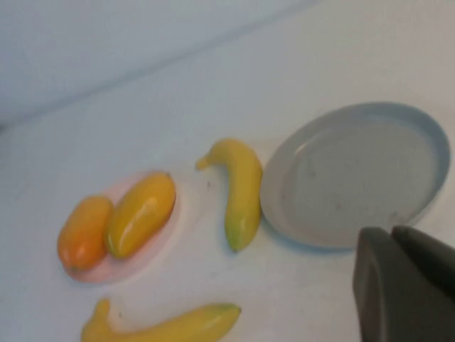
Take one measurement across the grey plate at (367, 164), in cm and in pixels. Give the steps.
Real size ≈ 19.1 cm
Opposite edges: (263, 209), (447, 138)
Size in the image = √((447 − 263)² + (209 − 138)²) = 197 px
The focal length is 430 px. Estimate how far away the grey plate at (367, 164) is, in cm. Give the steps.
Distance from the camera = focal length × real size / size in the image = 430 × 19.1 / 197 = 41.7 cm
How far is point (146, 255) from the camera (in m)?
0.554
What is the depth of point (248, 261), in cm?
45.9
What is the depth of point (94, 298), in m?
0.569
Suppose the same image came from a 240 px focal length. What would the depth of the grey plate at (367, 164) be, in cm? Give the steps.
Distance from the camera = focal length × real size / size in the image = 240 × 19.1 / 197 = 23.3 cm
